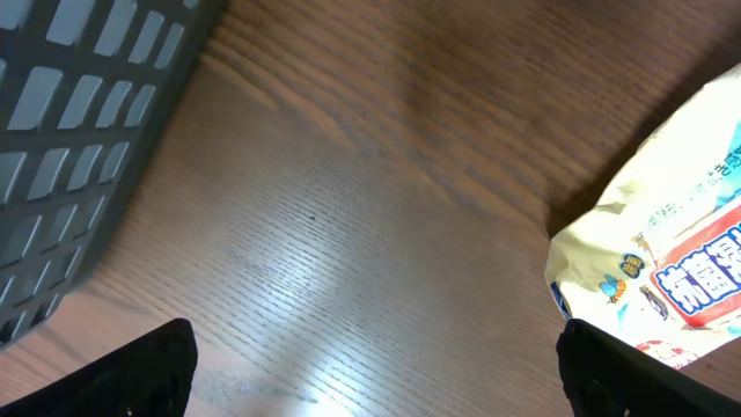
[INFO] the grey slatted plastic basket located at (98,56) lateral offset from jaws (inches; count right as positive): -4
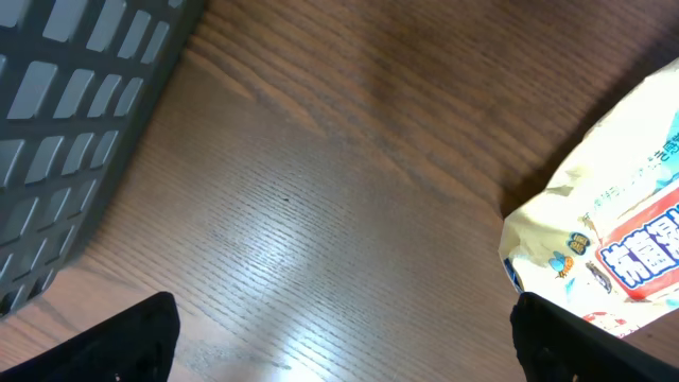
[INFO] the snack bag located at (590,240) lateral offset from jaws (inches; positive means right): 6
